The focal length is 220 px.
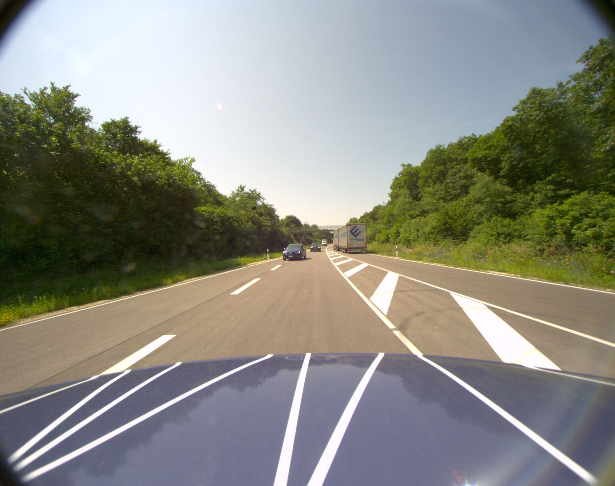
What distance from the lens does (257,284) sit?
29.4 feet

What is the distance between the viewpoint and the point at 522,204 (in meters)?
24.2

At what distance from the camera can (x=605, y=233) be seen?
9911 mm

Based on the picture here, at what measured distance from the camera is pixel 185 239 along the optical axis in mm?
17088

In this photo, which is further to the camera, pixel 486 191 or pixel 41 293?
pixel 486 191

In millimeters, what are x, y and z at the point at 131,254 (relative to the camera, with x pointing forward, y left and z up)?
(12655, 10380, -533)

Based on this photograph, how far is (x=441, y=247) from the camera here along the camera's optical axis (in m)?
21.1

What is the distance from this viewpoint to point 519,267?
10.8m

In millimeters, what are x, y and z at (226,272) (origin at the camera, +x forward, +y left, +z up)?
(13962, 5279, -1745)

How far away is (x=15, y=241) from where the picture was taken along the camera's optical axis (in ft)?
27.7

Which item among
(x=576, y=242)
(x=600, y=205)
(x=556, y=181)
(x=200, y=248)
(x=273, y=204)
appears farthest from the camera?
(x=273, y=204)

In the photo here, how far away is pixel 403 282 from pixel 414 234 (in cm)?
1988

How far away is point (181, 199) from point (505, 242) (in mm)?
22998

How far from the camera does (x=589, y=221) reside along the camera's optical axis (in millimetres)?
10904

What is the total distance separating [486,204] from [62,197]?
103 ft

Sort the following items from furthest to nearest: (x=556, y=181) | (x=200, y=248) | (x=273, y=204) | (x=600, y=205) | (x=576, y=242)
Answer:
(x=273, y=204) → (x=556, y=181) → (x=200, y=248) → (x=576, y=242) → (x=600, y=205)

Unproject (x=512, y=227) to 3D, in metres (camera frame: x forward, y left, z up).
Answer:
(15.47, -14.63, 1.28)

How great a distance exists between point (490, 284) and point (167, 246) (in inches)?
702

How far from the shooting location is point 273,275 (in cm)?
1159

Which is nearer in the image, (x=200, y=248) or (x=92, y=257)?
(x=92, y=257)

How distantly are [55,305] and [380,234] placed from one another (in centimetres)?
4060

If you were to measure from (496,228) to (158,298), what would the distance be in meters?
20.9
